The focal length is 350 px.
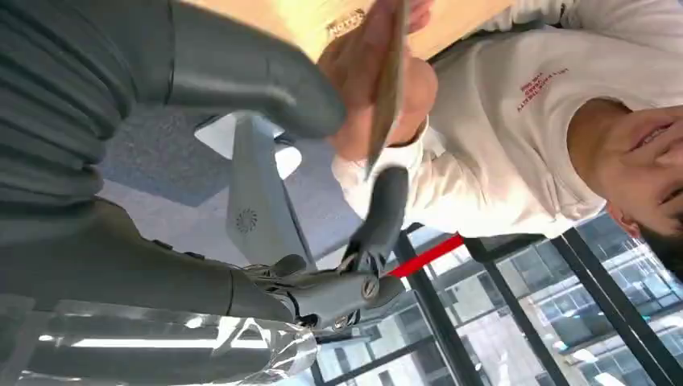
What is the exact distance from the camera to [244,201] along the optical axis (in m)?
1.334

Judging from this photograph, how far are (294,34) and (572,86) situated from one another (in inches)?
17.77

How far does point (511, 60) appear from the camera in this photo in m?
0.600

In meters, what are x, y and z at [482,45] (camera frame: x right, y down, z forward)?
(0.261, -0.279, 0.643)

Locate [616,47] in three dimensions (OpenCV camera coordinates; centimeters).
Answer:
(44.3, -23.9, 55.7)

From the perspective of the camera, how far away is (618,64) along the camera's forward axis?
547 millimetres

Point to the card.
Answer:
(391, 80)

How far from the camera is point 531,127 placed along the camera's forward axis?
0.581 metres

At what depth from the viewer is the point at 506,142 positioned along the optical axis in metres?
0.604

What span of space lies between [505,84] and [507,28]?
0.142 metres

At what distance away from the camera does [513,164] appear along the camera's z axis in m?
0.600

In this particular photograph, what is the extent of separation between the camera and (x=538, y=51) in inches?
23.41

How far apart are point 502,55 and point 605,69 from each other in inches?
6.15

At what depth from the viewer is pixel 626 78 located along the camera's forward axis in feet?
1.765
